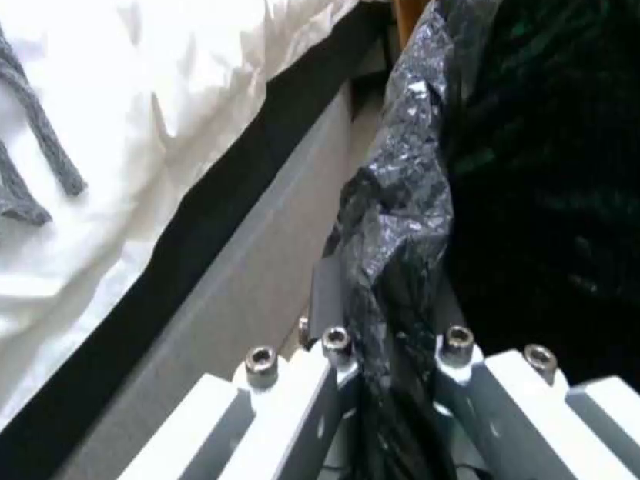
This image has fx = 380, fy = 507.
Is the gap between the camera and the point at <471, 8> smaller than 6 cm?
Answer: no
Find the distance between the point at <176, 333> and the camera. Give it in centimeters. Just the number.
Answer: 46.5
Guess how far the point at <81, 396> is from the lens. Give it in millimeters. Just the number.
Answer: 363
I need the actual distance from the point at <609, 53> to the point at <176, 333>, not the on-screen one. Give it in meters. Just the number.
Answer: 0.454
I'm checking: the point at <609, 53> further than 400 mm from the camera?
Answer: no
